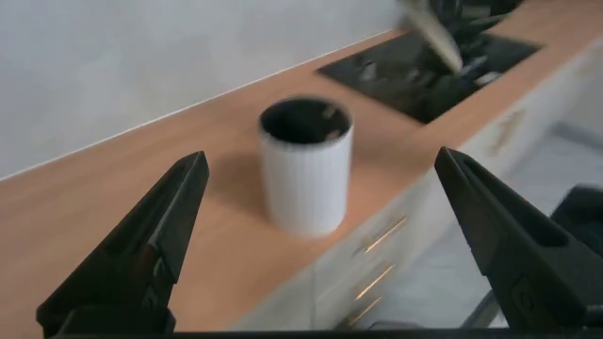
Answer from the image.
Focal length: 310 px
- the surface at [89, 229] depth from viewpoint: 55 centimetres
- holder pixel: [306, 165]
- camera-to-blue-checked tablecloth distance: Blue-checked tablecloth not found
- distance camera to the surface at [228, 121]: 80 centimetres
